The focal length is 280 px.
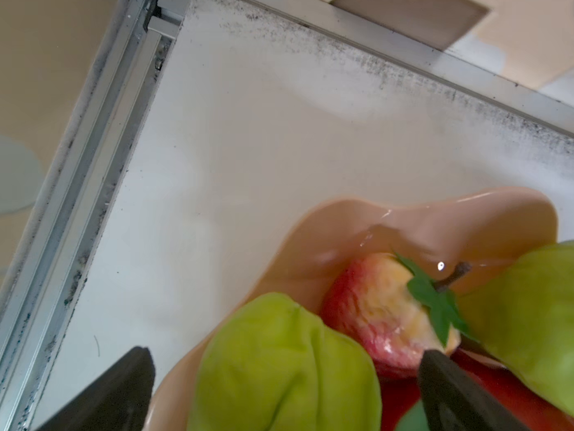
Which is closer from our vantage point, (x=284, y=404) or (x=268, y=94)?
(x=284, y=404)

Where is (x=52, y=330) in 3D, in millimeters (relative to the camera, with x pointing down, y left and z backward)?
(71, 156, -183)

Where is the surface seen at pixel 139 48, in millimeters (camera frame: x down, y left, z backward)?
(-114, 108, -199)

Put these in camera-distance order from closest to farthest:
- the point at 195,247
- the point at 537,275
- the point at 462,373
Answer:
the point at 462,373
the point at 537,275
the point at 195,247

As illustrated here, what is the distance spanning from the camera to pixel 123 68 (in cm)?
22.0

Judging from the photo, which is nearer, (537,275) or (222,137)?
(537,275)

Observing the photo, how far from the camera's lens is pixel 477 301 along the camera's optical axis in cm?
12.8

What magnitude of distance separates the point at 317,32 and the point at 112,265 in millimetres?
198

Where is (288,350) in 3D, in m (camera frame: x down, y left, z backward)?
(0.039, 0.000, -0.087)

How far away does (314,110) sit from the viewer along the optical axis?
187 mm

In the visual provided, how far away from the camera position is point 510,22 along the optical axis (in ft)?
0.59

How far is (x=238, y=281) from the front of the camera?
177mm

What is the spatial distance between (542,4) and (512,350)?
0.19m

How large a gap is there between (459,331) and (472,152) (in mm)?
131

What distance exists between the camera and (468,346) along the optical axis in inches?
4.99

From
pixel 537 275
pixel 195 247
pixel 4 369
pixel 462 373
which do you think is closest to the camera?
pixel 462 373

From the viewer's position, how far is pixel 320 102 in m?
0.19

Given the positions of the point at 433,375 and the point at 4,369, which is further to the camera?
the point at 4,369

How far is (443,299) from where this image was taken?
0.397 feet

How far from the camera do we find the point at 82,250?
0.613 ft

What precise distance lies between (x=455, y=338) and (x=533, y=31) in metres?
0.20

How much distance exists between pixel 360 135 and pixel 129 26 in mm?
205

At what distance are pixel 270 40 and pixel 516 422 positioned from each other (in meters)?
0.21
